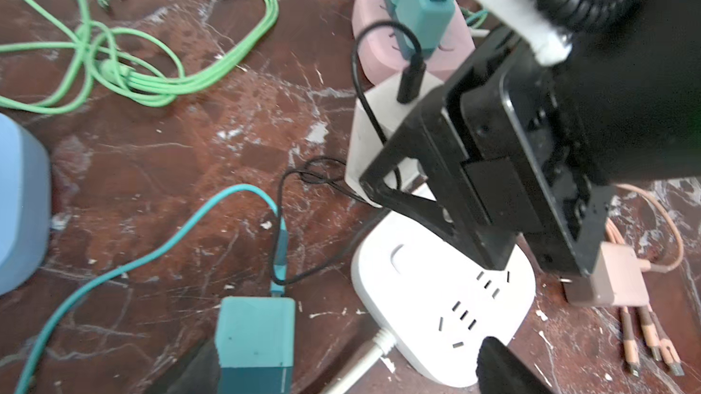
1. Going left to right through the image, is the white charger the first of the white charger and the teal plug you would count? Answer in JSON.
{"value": "no"}
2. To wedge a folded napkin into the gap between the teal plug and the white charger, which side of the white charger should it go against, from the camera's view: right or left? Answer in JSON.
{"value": "left"}
